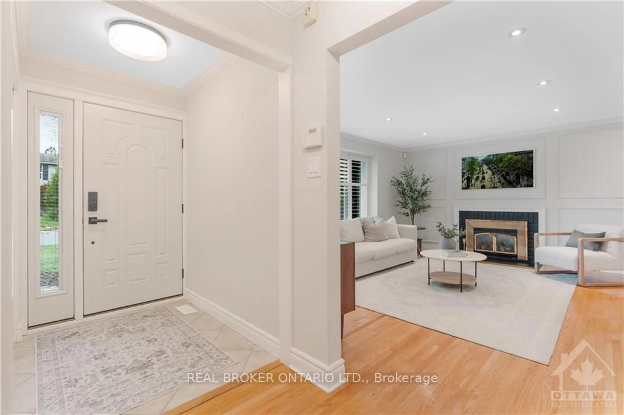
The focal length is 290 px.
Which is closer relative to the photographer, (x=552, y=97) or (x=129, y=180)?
(x=129, y=180)

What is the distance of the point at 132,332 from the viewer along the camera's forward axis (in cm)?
257

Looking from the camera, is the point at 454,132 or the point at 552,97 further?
the point at 454,132

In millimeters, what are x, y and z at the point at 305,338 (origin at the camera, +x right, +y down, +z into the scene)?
(-43, 880, 1946)

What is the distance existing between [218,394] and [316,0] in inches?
99.9

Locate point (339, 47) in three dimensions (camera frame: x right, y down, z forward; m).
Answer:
(0.17, -0.98, 1.77)

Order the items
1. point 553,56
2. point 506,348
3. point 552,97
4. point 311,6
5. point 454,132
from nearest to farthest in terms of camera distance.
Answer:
point 311,6, point 506,348, point 553,56, point 552,97, point 454,132

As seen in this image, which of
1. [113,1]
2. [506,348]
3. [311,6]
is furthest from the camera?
[506,348]

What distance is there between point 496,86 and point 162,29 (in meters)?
3.54

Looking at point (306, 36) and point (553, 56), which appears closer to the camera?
point (306, 36)

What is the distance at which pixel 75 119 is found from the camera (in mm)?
2818

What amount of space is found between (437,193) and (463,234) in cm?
213

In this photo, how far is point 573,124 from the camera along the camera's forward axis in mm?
5020

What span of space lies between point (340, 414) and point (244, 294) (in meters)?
1.26

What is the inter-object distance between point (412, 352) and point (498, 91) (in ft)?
10.7

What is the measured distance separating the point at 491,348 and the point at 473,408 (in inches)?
32.6

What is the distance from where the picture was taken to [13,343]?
193cm

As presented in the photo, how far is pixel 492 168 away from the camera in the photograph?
5.95m

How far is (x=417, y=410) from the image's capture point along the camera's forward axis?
5.31 ft

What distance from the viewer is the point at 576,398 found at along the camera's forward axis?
1.73 meters

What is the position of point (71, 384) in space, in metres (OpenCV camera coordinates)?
(-1.52, 1.12, 1.84)

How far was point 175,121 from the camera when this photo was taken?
3.45 m

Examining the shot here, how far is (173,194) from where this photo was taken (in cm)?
344
